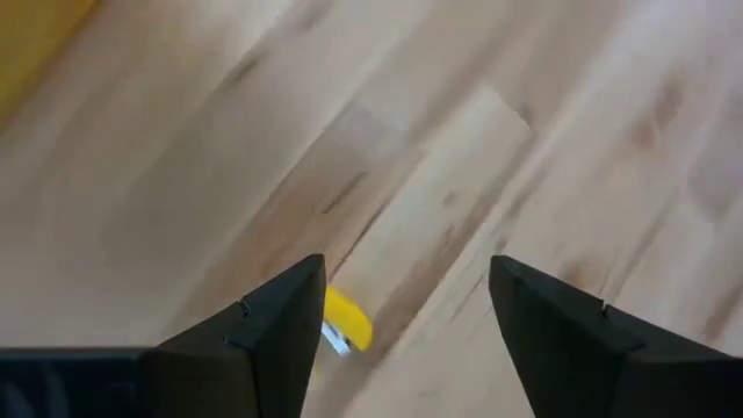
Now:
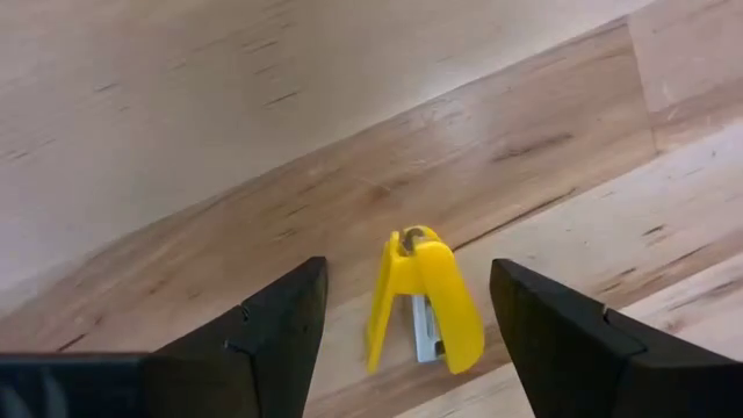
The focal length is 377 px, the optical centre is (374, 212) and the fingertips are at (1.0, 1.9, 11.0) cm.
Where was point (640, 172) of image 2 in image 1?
[412, 177]
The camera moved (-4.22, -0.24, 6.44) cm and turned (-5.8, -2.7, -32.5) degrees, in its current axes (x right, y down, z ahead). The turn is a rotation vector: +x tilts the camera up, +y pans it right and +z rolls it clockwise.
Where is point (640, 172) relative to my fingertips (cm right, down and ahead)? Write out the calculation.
Match in image 1: (412, 177)
Lens distortion: small
Corrected for the turn = (412, 177) rotated by (5.8, 2.7, 32.5) degrees = (453, 171)
Disparity in x = 453 - 640 = -187 px
Pixels from centre = 453 - 374 = 79 px
Depth = (focal length * move right - pixels from centre * move ahead) / disparity = (377 * (-4.22) - 79 * 6.44) / (-187) = (-1590.94 - 508.76) / (-187) = -2099.7 / (-187) = 11.2 cm
Right of the camera = (x - centre x) * depth / focal length = (640 - 374) * 11.2 / 377 = 7.9 cm
Down from the camera = (y - centre y) * depth / focal length = (172 - 212) * 11.2 / 377 = -1.2 cm
Offset = (right, down, depth) - fingertips = (7.9, -1.2, 11.2) - (1.0, 1.9, 11.0) = (6.9, -3.1, 0.2) cm
Between the fingers? no
